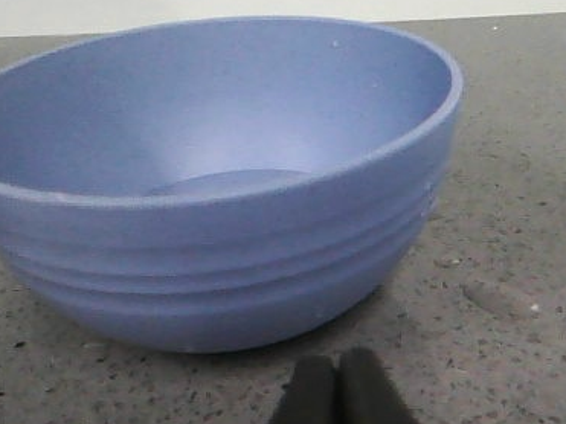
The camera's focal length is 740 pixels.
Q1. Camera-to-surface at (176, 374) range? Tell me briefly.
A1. I'd say 223 millimeters.

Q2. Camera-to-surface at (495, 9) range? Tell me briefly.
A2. I'd say 545 millimeters.

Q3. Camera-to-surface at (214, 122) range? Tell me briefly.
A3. I'd say 300 millimeters.

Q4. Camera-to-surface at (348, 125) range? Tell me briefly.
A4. I'd say 277 millimeters.

